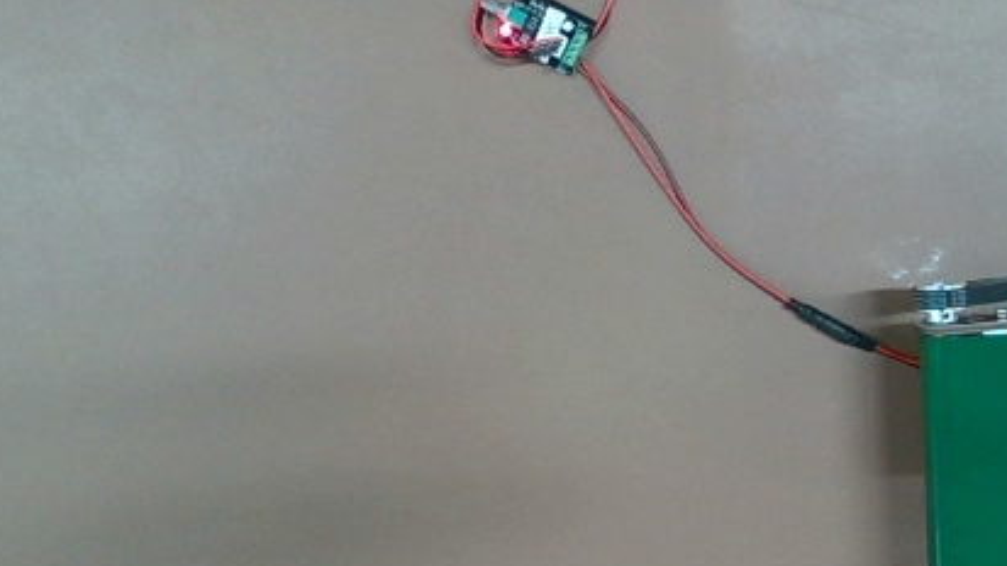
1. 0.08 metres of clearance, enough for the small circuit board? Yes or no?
Yes.
